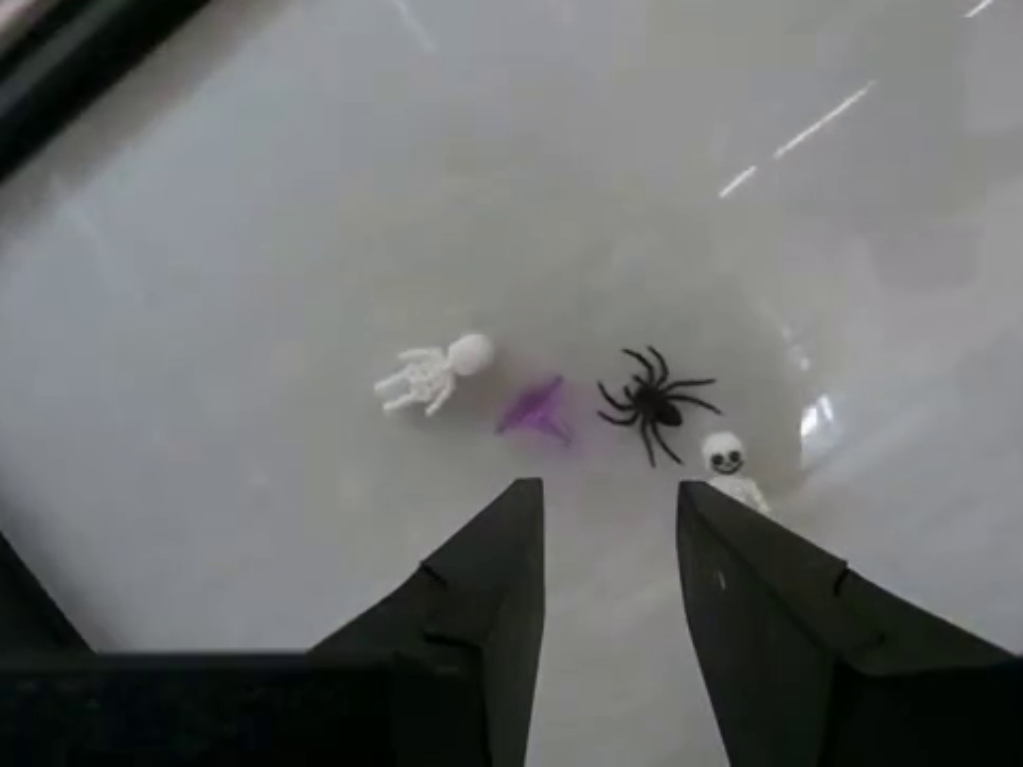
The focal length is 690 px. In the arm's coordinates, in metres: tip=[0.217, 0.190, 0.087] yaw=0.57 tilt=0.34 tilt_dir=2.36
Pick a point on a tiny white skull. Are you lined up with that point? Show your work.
Tiny white skull: pixel (723, 457)
Where the gripper would land: (610, 450)
Error right in the image ≈ 0.032 m
Error up in the image ≈ 0.000 m
Image right, in the arm's axes = (cos(yaw), sin(yaw)) = (cos(0.57), sin(0.57)) = (0.842, 0.540)
Image up, in the arm's axes = (-sin(yaw), cos(yaw)) = (-0.540, 0.842)
Move = error right · image right + error up · image up = 0.032 · (0.842, 0.540) + 0.000 · (-0.540, 0.842) = (0.027, 0.017) m
Goal = tip + move = (0.217, 0.190) + (0.027, 0.017) = (0.244, 0.207) m
Distance to move = √(0.027² + 0.017²) = 0.032 m
Lined up (within 0.02 m)? 0.032 ≥ 0.02, so no
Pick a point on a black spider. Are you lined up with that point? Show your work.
Black spider: pixel (655, 401)
Where the gripper would land: (610, 450)
Error right in the image ≈ 0.013 m
Error up in the image ≈ 0.014 m
Image right, in the arm's axes = (cos(yaw), sin(yaw)) = (cos(0.57), sin(0.57)) = (0.842, 0.540)
Image up, in the arm's axes = (-sin(yaw), cos(yaw)) = (-0.540, 0.842)
Move = error right · image right + error up · image up = 0.013 · (0.842, 0.540) + 0.014 · (-0.540, 0.842) = (0.003, 0.019) m
Goal = tip + move = (0.217, 0.190) + (0.003, 0.019) = (0.220, 0.209) m
Distance to move = √(0.003² + 0.019²) = 0.019 m
Lined up (within 0.02 m)? 0.019 < 0.02, so yes
